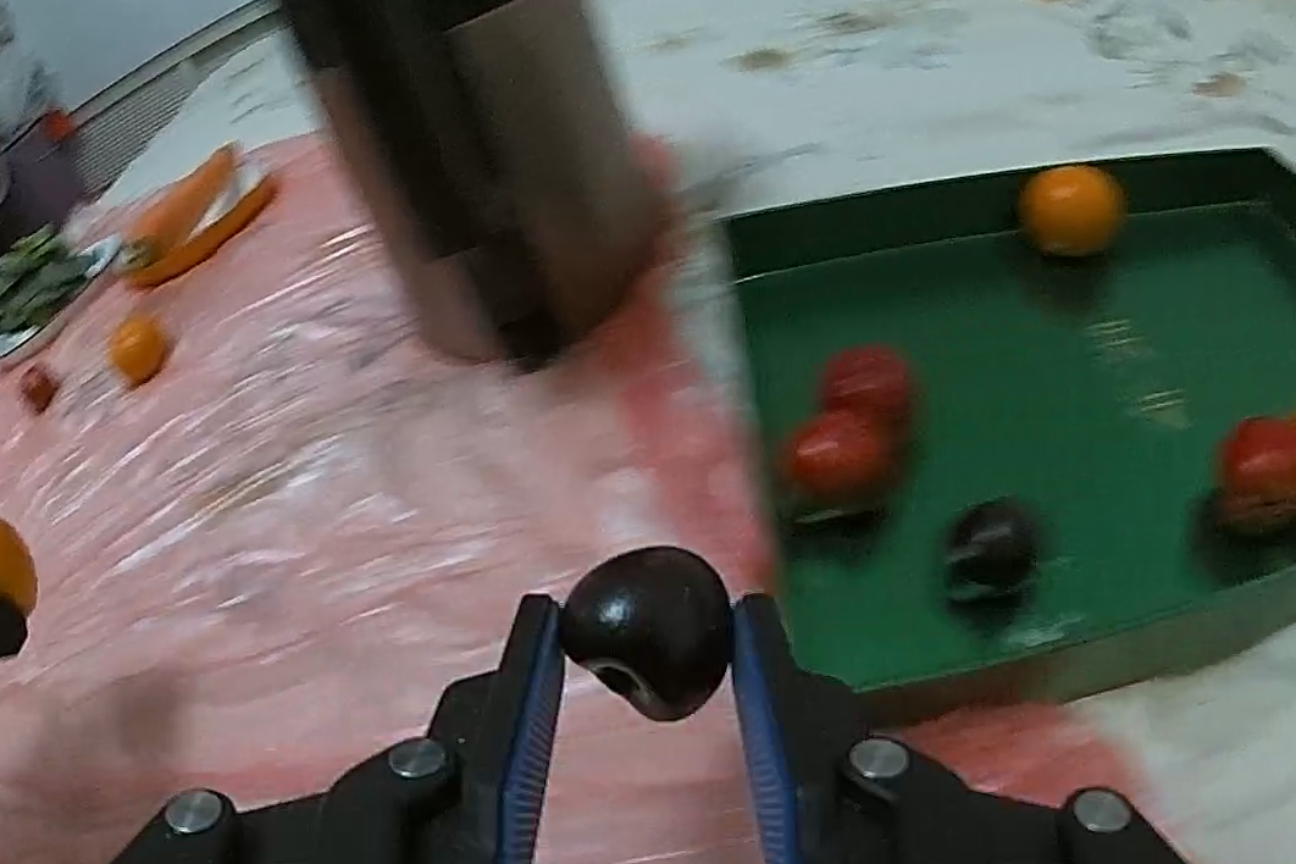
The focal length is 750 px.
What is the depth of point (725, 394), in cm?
26.7
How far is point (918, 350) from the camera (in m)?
0.269
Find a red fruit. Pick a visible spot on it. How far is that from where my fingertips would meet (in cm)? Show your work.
Where the fingertips would meet: pixel (651, 627), depth ≈ 12.9 cm
Red fruit: pixel (865, 380), depth ≈ 22.6 cm
Forward = object depth - fingertip depth = 22.6 - 12.9 = 9.7 cm
Right of the fingertips ≈ 6.7 cm
Down from the fingertips ≈ -4.9 cm
Total distance = √(forward² + right² + down²) = √(9.7² + 6.7² + (-4.9)²) = 12.8 cm
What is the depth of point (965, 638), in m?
0.185
